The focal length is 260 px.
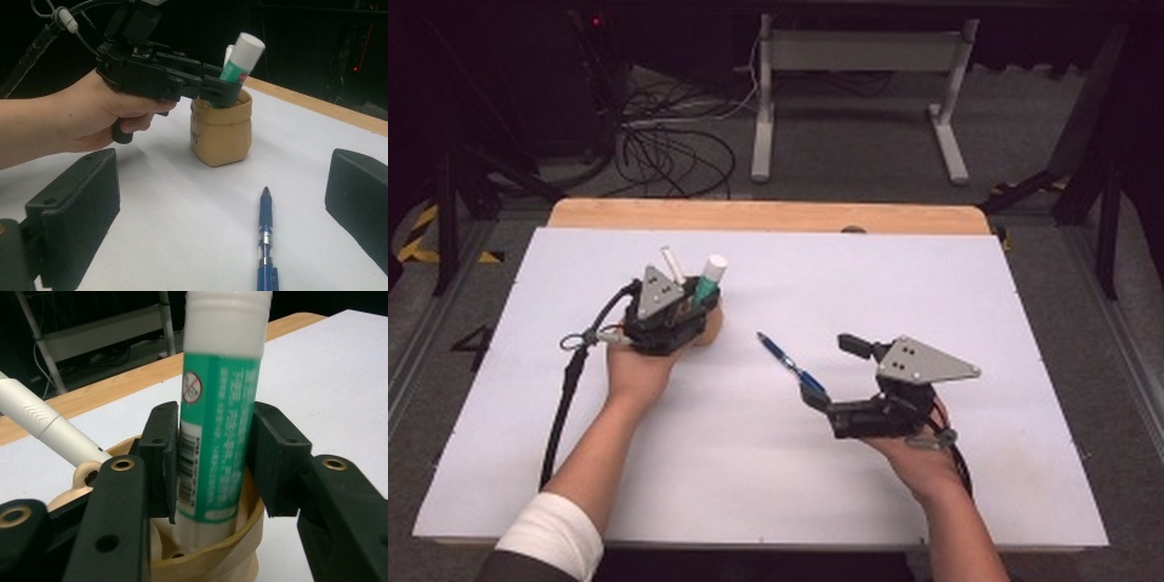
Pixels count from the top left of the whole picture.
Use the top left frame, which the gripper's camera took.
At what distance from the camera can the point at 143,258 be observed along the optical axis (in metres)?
0.215

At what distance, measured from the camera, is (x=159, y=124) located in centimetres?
42.0

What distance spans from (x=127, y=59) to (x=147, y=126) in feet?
0.291

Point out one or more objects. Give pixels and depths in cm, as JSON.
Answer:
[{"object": "blue pen", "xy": [265, 241], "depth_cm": 21.4}]

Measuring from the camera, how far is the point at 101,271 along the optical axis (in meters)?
0.206

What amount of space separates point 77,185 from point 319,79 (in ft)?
5.142

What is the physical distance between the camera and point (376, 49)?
1623mm

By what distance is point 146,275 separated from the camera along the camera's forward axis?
202mm

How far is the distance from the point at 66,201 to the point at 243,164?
0.904 ft

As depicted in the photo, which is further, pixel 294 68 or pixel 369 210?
pixel 294 68

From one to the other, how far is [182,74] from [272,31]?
1.269 m

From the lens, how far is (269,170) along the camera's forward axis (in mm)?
310

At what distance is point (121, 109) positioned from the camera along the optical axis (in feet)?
0.819

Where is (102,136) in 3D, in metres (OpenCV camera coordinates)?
(-0.101, -0.010, 0.290)

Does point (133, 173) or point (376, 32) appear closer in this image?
point (133, 173)

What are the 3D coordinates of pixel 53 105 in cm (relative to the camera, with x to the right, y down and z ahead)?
(-13.1, -3.7, 24.3)

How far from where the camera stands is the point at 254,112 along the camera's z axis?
44.7 cm

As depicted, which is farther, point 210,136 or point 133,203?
point 210,136
